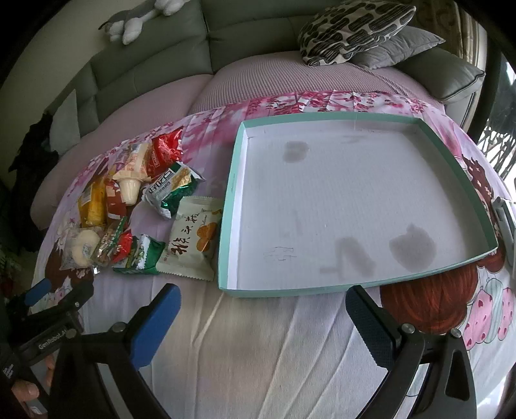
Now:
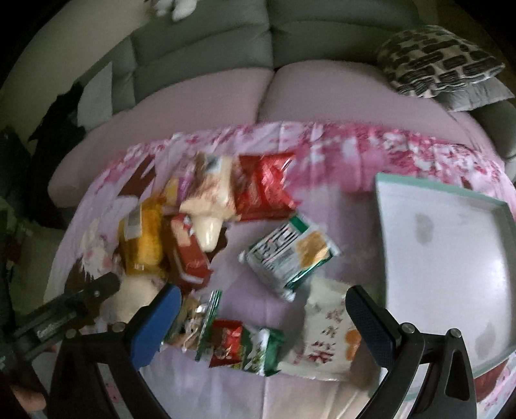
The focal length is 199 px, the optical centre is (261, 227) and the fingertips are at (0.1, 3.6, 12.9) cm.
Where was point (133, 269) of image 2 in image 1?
[85, 224]
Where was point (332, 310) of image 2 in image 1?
[190, 215]
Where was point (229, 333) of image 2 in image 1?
[122, 237]
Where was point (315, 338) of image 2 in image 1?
[176, 236]
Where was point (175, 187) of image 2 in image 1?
[114, 170]
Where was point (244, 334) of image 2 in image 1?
[135, 240]
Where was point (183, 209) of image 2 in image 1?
[114, 178]
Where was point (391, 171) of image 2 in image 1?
[262, 117]
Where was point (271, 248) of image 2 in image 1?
[157, 185]
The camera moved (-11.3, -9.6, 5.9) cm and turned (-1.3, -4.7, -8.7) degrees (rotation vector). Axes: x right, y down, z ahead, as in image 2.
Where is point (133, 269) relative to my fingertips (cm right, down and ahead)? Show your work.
Same point in image 1: (85, 224)
Lens distortion: too large to triangulate
Estimated depth ~ 18.4 cm
Right of the camera ~ -14.3 cm
Down from the camera ~ 4.7 cm
Offset = (right, down, depth) - fingertips = (-14.3, 4.7, 18.4) - (0.1, 3.6, 12.9) = (-14.4, 1.1, 5.5) cm
Between the fingers? no
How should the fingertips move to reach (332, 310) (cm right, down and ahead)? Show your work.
Same point in image 1: (190, 215)
Lens distortion: too large to triangulate
Estimated depth ~ 14.6 cm
Right of the camera ~ 5.8 cm
Down from the camera ~ 6.8 cm
Offset = (right, down, depth) - fingertips = (5.8, 6.8, 14.6) - (0.1, 3.6, 12.9) = (5.7, 3.2, 1.7) cm
Between the fingers? no
